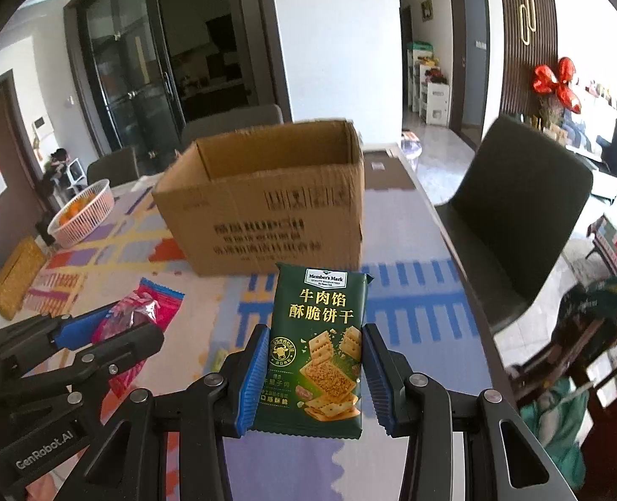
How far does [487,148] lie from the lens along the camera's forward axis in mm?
562

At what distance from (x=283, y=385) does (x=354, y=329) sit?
0.135 feet

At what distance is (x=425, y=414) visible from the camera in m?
0.057

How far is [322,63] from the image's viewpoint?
1062 mm

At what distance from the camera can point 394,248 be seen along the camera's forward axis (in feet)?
1.142

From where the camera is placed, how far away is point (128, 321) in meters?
0.115

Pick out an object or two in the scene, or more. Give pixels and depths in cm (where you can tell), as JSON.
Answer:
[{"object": "pink wire basket", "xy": [83, 215]}, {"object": "dark green cracker packet", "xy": [318, 350], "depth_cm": 11.0}, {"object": "red packet", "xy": [138, 312], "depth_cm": 11.9}, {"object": "yellow woven box", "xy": [16, 282]}]

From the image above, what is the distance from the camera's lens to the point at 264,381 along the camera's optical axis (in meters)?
0.101

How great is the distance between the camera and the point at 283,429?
94 mm

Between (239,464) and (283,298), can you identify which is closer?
(283,298)

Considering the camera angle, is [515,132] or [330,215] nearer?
[330,215]

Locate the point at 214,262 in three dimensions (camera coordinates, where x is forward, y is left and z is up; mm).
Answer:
(328, 124, -16)

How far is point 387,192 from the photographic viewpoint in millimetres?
454

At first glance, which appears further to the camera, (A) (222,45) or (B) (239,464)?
(A) (222,45)

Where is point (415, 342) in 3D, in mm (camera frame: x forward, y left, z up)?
(245, -112, -96)

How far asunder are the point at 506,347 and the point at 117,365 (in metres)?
1.275

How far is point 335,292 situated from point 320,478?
0.178 metres

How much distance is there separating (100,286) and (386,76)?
4.666ft
